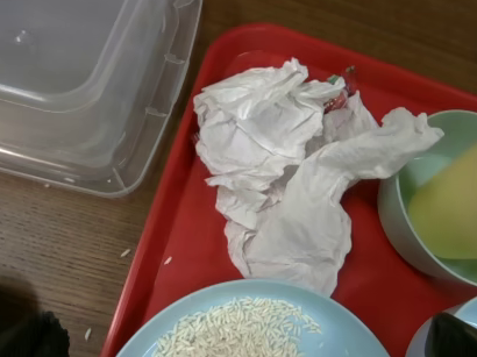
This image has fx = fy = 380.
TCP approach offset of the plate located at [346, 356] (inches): 3.7
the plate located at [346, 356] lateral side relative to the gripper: right
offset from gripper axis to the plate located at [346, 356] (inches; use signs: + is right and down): [2.4, 4.5]
